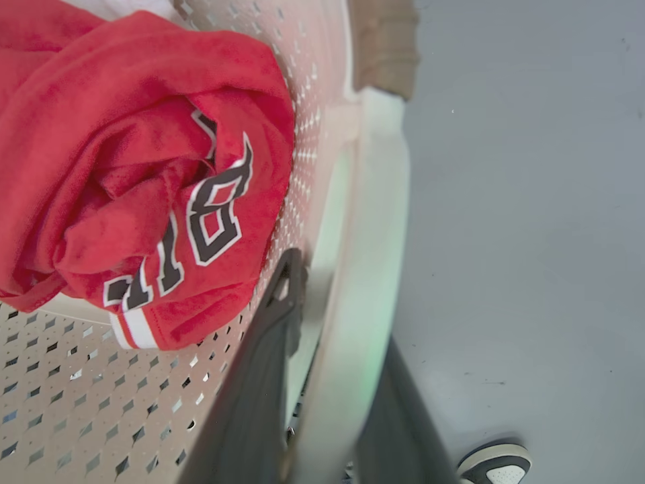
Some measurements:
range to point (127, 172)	0.14 meters.
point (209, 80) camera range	0.14 meters.
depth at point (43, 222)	0.14 meters.
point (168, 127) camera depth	0.14 meters.
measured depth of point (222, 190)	0.15 meters.
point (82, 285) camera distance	0.15 meters.
